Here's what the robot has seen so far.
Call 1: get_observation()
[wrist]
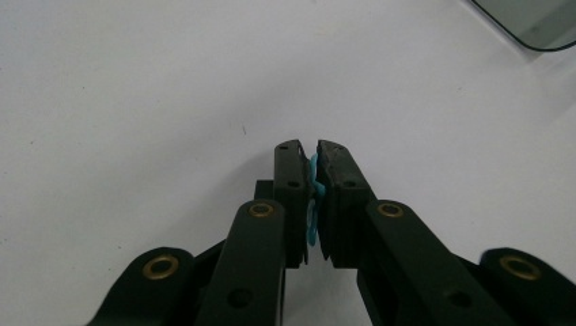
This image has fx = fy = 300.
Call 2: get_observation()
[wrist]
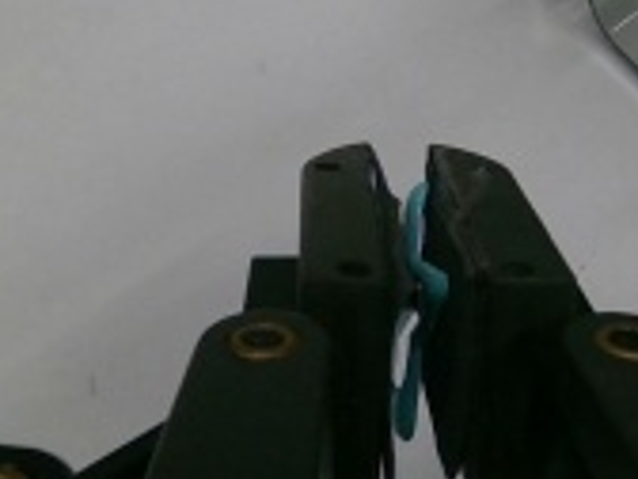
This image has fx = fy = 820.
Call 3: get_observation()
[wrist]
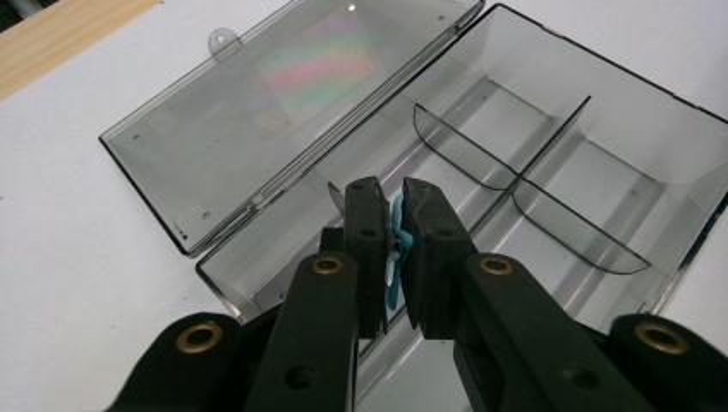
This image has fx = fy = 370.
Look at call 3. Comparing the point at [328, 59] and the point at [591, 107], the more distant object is the point at [328, 59].
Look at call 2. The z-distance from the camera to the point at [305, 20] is 183 millimetres.
